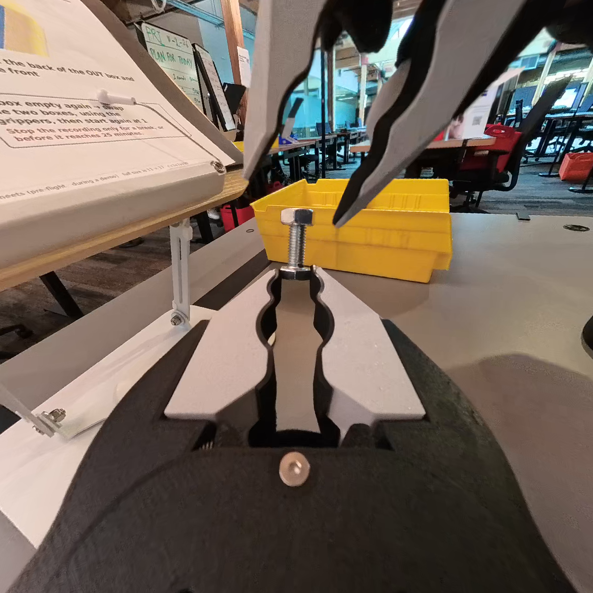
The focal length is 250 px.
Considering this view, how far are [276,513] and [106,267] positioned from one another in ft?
9.180

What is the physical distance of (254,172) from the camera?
11.8 centimetres

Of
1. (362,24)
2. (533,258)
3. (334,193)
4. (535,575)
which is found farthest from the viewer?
(334,193)

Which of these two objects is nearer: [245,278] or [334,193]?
[245,278]

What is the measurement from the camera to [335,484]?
4.7cm

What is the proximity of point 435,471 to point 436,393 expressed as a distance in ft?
0.067

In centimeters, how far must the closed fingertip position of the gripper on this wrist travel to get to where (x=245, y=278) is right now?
27.1

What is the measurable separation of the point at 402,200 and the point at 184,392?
0.517 meters

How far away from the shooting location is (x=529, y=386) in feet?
0.696

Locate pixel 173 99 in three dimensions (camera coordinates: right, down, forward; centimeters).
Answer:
(-11.6, -18.6, 23.5)

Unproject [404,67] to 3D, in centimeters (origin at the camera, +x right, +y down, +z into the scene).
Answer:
(5.1, -10.9, 11.8)

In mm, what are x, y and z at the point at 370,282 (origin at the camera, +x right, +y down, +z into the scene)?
(110, -21, 370)

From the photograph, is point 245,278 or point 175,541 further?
point 245,278

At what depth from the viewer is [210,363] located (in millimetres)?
76

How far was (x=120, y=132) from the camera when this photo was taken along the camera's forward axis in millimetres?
178

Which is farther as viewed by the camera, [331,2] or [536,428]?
[536,428]

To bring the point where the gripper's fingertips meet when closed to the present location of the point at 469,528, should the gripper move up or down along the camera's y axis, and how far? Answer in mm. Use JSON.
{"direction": "down", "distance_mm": 54}

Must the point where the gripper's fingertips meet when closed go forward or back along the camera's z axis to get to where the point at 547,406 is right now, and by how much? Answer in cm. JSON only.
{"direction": "forward", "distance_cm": 4.6}

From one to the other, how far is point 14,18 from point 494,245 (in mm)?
611

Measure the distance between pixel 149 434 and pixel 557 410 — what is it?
28.0cm

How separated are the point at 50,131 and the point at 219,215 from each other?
2.994m

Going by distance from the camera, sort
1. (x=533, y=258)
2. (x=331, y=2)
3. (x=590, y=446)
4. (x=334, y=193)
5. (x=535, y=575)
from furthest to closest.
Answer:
(x=334, y=193)
(x=533, y=258)
(x=590, y=446)
(x=331, y=2)
(x=535, y=575)

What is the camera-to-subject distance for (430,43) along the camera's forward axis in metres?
0.091

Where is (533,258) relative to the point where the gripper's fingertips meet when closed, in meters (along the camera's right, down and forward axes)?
(0.372, -0.044, 0.239)

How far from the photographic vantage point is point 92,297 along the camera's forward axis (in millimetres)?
1793

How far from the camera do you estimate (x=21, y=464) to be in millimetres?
189

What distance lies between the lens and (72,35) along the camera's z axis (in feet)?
0.634
